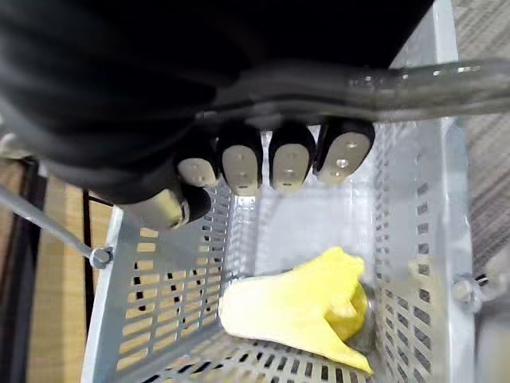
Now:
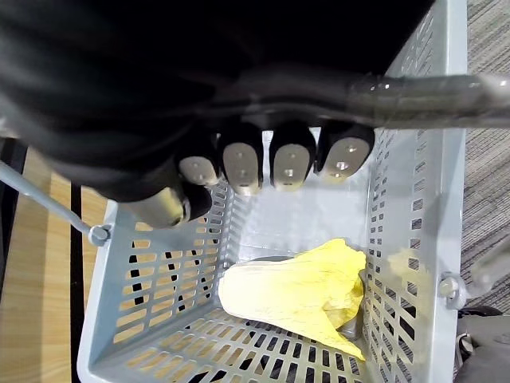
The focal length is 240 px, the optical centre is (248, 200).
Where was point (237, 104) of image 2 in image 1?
on the gripper
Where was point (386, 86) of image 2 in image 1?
on the gripper
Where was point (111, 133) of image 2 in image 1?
on the gripper
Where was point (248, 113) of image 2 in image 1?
on the gripper
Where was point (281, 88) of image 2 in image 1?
on the gripper
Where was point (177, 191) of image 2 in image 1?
on the gripper
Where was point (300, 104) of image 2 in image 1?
on the gripper
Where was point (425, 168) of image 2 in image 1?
hidden
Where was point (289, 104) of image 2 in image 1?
on the gripper
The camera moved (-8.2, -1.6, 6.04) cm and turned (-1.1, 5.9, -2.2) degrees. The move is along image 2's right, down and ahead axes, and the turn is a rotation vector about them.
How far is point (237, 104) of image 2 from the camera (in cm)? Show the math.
In image 1: it moves with the camera, so can't triangulate
Depth by eye ≈ 6.1 cm
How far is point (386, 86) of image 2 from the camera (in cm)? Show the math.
In image 1: it moves with the camera, so can't triangulate
Depth by eye ≈ 5.7 cm
